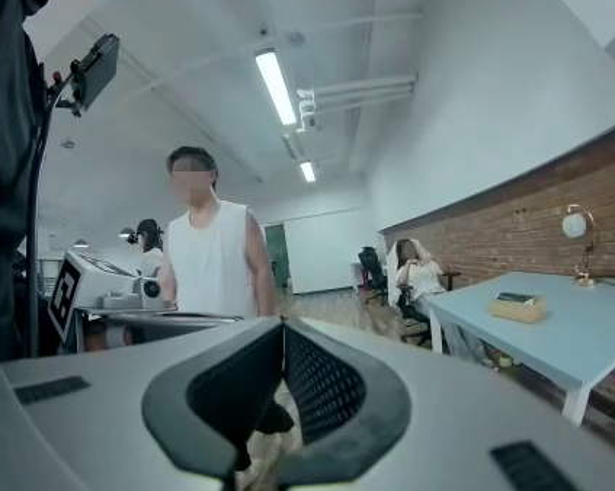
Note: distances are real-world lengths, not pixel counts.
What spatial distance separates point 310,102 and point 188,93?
157.7 centimetres

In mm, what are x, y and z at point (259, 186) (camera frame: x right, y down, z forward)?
(-1268, -1551, 5546)

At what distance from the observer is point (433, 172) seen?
2258mm

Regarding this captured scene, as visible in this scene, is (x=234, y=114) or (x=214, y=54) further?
(x=234, y=114)

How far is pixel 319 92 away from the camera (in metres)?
1.991

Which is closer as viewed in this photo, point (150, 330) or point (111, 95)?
point (150, 330)

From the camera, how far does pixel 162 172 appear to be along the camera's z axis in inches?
149.29

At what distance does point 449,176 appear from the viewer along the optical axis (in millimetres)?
1963

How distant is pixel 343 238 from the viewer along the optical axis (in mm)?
5493

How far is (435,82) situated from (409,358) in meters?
2.532

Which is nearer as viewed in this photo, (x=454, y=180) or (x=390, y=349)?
(x=390, y=349)

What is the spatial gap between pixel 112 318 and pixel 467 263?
9.193ft

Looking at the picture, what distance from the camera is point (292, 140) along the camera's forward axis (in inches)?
118.67

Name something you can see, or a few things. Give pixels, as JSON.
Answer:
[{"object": "tissue holder", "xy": [518, 305]}]

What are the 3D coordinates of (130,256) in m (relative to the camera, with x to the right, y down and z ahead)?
(-4.314, 0.412, 4.438)

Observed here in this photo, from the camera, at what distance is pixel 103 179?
3319mm

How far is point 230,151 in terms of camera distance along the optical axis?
3738 mm

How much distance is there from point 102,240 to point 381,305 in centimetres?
688.3
